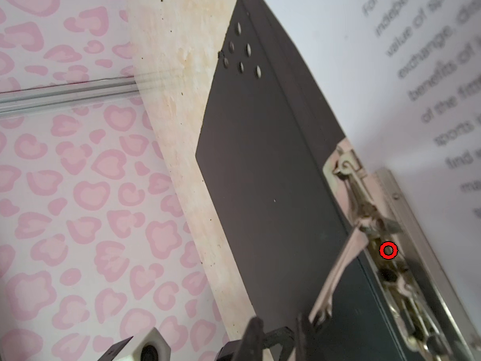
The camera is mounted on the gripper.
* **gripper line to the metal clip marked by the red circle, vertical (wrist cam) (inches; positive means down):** -0.8
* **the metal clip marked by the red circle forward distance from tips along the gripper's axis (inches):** 0.7
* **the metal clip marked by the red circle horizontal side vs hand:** right
